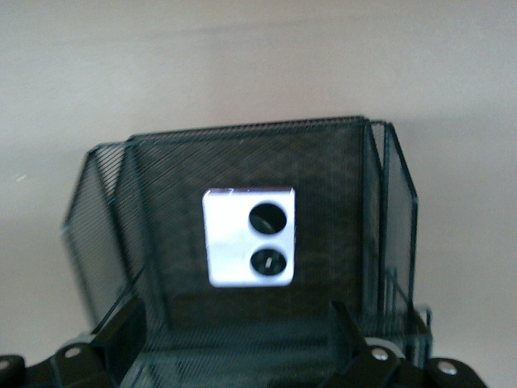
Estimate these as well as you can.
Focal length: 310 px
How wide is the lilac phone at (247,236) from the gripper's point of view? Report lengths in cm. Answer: 7.6 centimetres
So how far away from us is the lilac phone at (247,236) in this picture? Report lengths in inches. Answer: 10.4 inches
